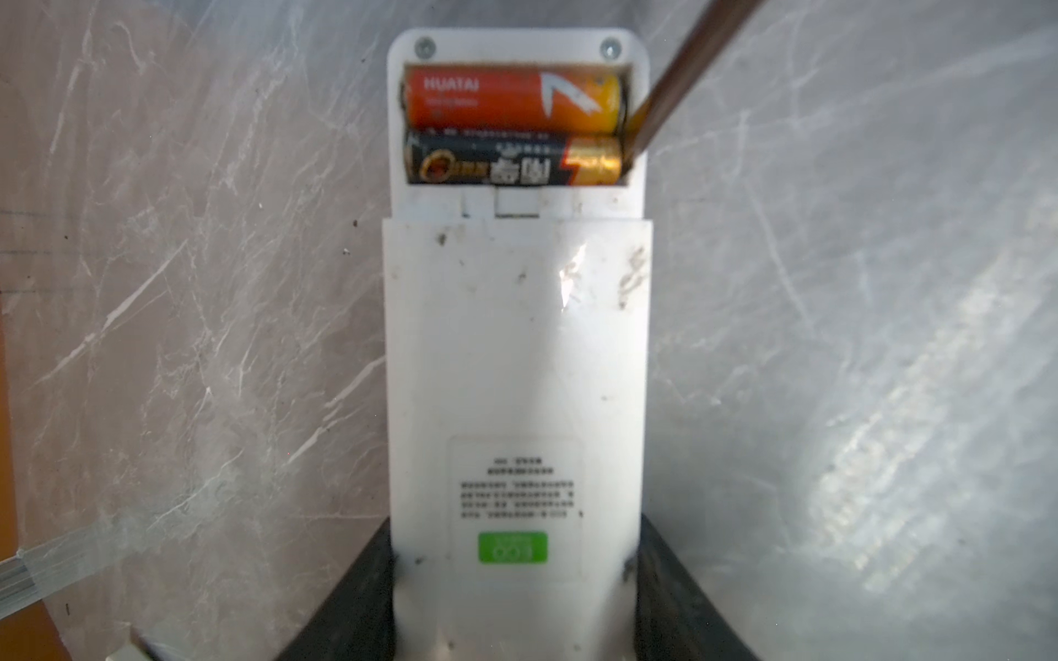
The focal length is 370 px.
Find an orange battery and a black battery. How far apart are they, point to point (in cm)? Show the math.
Orange battery: at (453, 97), depth ≈ 7.3 cm
Black battery: at (464, 157), depth ≈ 7.4 cm
Difference in the image plane ≈ 1.1 cm
Depth difference = 7.4 - 7.3 = 0.1 cm
Distance = √(difference in the image plane² + depth difference²) = √(1.1² + 0.1²) = 1.1 cm
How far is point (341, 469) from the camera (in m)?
0.15
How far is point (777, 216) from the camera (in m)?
0.08
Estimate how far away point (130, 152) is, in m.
0.20
